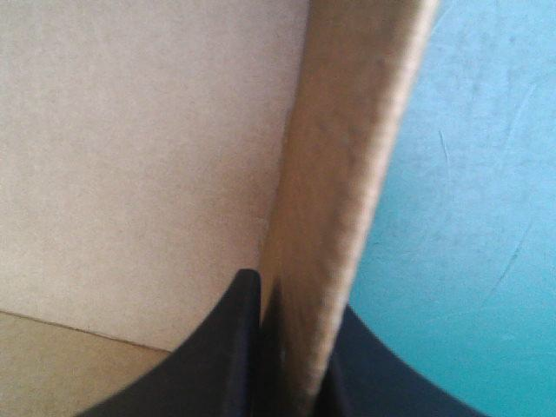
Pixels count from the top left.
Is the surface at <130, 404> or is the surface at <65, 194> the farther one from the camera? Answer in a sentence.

The surface at <65, 194> lies farther out.

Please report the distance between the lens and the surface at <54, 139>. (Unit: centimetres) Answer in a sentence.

The surface at <54, 139> sits about 17.0 cm away.

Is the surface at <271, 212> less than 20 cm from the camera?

yes

